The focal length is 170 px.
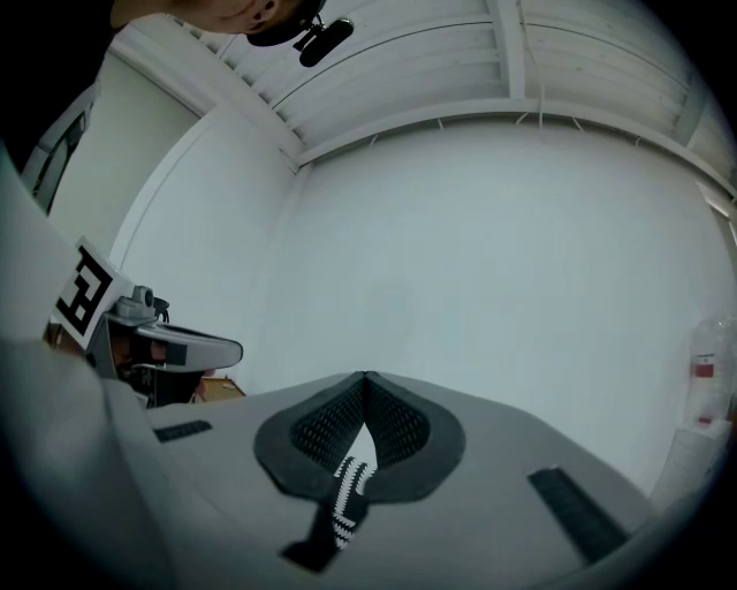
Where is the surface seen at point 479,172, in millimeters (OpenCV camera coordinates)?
(608, -654, 754)

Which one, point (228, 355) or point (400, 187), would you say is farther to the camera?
point (400, 187)

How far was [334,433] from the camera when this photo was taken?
0.069m

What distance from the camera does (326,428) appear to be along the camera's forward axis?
6.5 centimetres

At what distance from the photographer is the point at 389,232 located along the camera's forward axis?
2.838ft

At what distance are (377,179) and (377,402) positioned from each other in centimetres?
123.2

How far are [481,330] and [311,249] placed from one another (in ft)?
3.274

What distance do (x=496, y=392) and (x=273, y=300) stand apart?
4.092ft

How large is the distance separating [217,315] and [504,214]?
1.609 metres

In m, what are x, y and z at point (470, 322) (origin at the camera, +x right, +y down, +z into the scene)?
(0.383, 0.118, 0.600)

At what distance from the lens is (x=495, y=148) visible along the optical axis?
2.460 ft

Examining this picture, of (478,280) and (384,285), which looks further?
(384,285)

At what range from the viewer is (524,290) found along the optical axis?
54.0 cm

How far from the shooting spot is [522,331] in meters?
0.508

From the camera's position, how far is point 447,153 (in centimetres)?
87.6

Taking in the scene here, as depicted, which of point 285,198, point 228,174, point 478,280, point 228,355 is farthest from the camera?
point 285,198

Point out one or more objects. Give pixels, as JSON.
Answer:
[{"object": "blanket", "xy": [346, 494]}]

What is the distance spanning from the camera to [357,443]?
0.609 m
